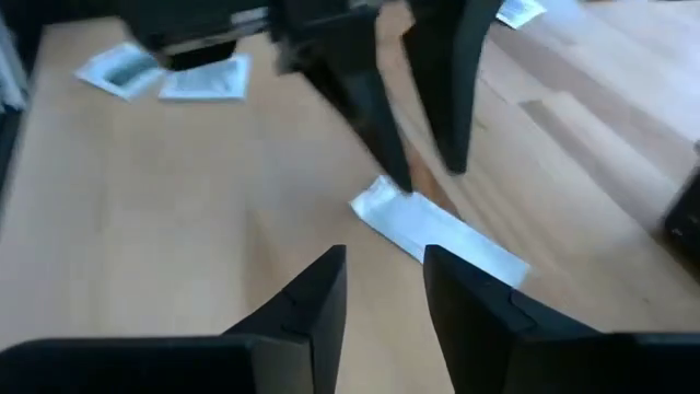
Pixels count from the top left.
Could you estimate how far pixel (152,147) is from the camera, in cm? 21.1 cm
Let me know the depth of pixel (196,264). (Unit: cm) 16.7 cm
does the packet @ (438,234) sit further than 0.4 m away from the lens Nope
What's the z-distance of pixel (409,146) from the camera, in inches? 8.6 in
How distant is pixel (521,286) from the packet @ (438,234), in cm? 4.5 cm
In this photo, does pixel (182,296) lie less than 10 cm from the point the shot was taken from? Nope
